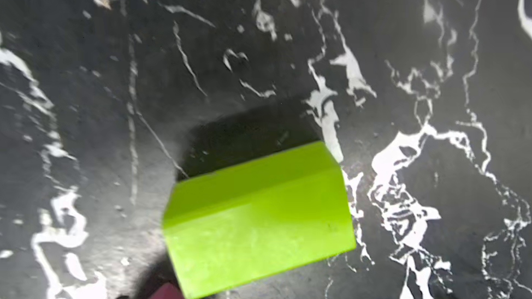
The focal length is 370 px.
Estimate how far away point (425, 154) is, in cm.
15.6
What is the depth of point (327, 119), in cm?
14.7
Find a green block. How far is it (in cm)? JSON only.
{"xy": [254, 219], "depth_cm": 11.9}
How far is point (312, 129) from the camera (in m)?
0.147
